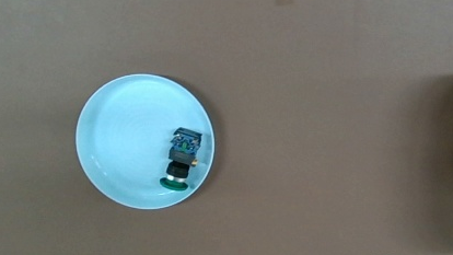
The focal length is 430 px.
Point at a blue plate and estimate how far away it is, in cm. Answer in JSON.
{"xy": [115, 130], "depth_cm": 57.8}
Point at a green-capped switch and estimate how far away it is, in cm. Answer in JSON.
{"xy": [181, 157], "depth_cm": 55.2}
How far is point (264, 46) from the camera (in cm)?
55.9
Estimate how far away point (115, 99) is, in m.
0.57
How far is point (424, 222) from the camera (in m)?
0.59
